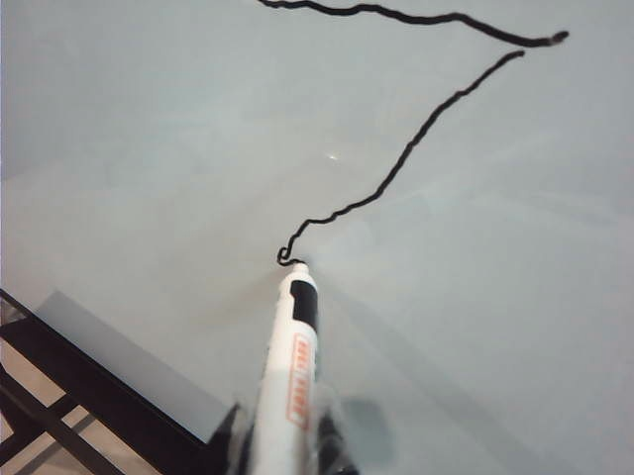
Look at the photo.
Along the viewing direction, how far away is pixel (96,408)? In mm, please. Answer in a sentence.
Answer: In this image, the depth of pixel (96,408) is roughly 411 millimetres.
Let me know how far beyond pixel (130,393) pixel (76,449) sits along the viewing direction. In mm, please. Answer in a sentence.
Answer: Subtracting the depth of pixel (130,393) from that of pixel (76,449) gives 359 millimetres.
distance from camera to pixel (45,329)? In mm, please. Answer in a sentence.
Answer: Measured from the camera, pixel (45,329) is 481 millimetres away.
